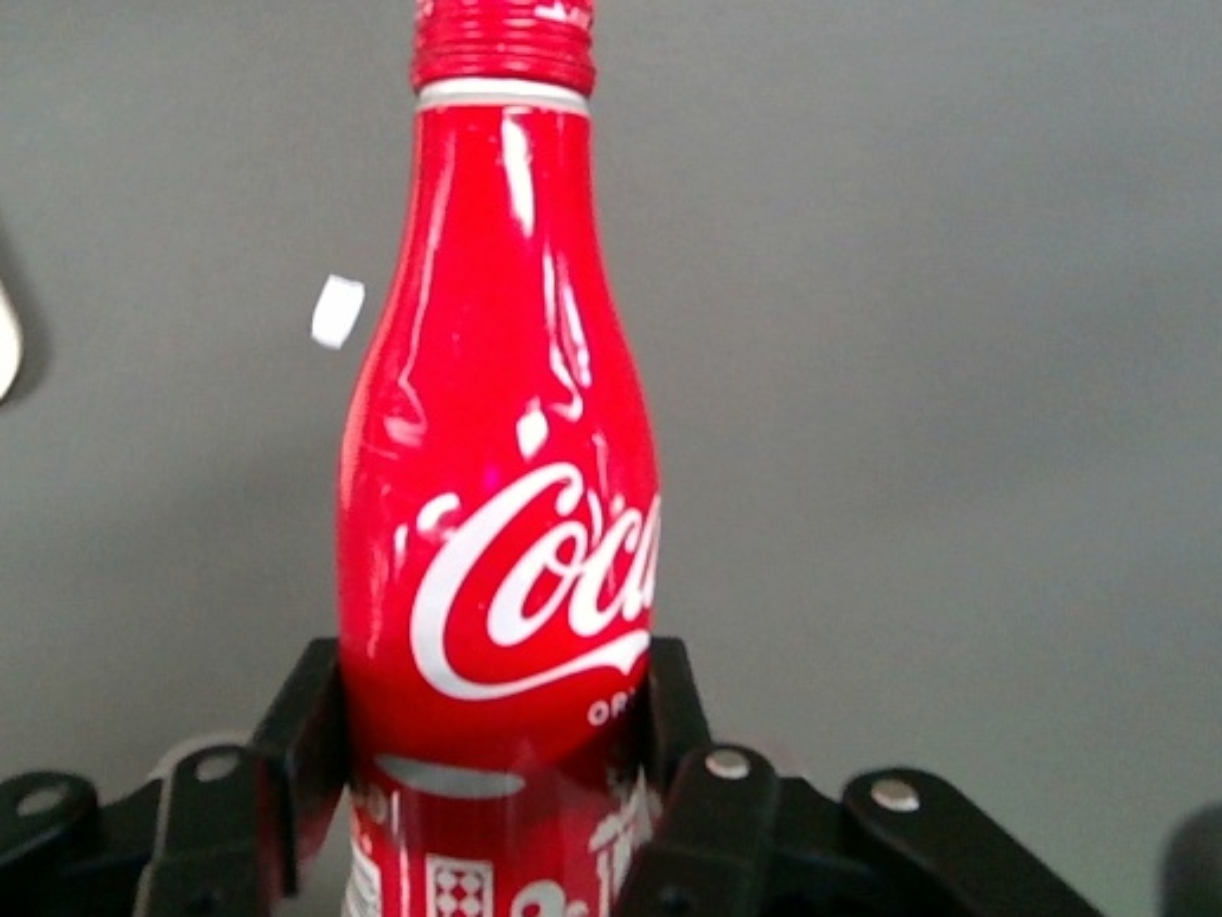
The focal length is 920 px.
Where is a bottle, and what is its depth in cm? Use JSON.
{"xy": [496, 510], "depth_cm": 12.3}
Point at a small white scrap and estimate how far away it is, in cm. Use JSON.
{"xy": [337, 309], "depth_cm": 42.9}
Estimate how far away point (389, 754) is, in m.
0.132
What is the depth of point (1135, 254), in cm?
46.6
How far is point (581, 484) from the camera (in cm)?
12.6
